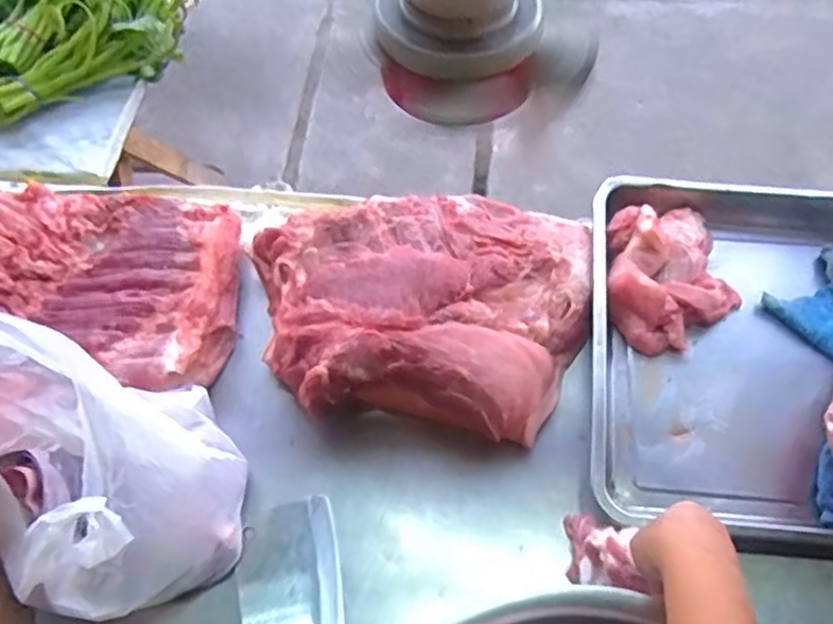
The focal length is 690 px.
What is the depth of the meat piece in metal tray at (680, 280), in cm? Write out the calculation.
Opposite edges: (648, 204), (648, 356)
Real size ≈ 16.2 cm
Size in pixels = 356 - 204 = 152 px
Depth = focal length · real size / size in pixels = 690 · 16.2 / 152 = 73.5 cm
